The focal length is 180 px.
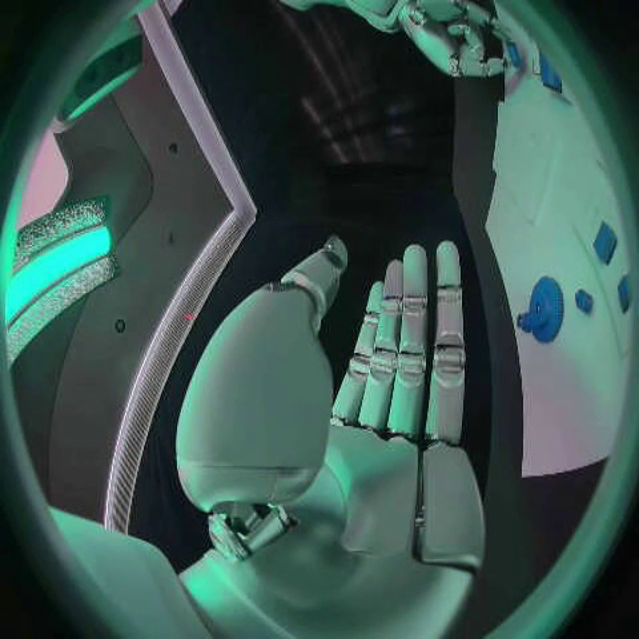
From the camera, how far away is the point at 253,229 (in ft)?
4.940

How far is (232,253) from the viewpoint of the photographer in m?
1.472

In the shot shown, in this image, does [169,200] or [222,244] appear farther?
[222,244]

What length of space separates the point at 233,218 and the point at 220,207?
0.507 feet

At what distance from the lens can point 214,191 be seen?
1191mm

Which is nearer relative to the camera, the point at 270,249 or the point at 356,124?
the point at 356,124

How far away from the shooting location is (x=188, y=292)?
48.36 inches

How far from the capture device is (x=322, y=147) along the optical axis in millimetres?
1025

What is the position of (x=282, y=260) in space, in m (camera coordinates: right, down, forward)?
(-0.263, -0.324, 1.174)

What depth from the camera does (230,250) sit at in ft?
4.781

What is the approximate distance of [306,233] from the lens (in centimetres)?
119.5

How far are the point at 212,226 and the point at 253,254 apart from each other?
0.439m

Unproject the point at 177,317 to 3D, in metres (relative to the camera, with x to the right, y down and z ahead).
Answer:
(-1.163, -0.023, 1.196)

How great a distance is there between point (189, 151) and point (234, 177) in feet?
1.391

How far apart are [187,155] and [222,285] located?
0.884 metres

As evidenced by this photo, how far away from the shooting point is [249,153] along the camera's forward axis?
1.166m

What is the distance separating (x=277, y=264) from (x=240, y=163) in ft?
2.849

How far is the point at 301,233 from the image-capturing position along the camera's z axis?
121.8 centimetres

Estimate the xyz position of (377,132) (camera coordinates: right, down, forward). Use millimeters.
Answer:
(325, -894, 831)

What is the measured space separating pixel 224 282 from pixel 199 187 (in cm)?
66.0
